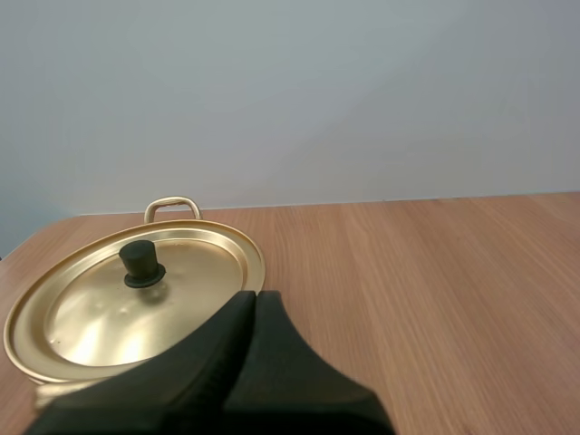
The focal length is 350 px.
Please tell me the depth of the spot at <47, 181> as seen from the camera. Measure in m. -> roughly 0.479 m
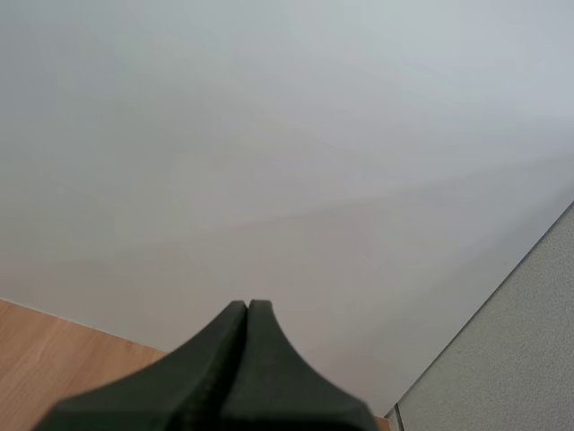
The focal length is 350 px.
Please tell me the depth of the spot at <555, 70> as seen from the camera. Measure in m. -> roughly 0.392 m
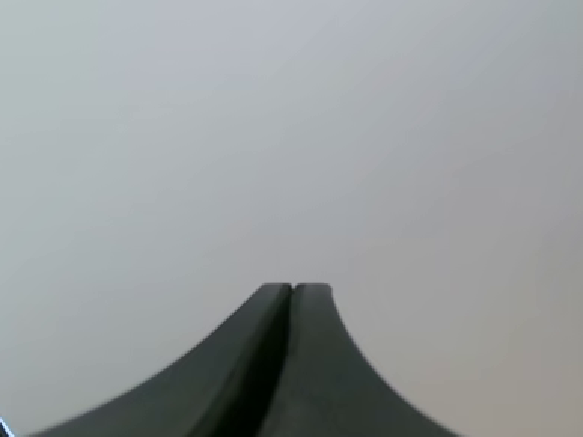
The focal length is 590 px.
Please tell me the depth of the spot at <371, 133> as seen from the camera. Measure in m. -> roughly 0.464 m
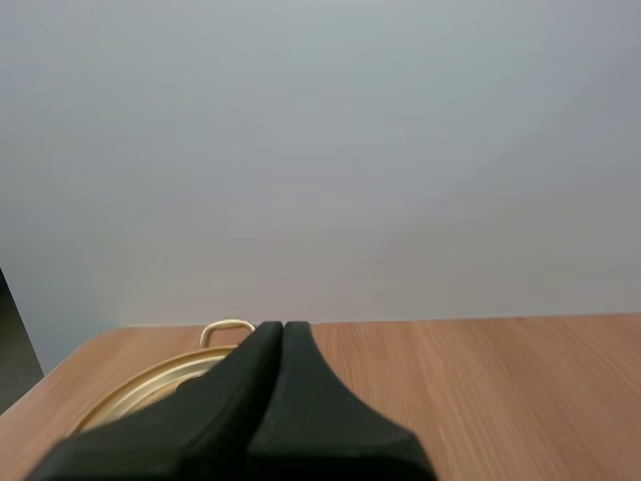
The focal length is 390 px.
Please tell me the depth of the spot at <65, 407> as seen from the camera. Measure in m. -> roughly 0.381 m
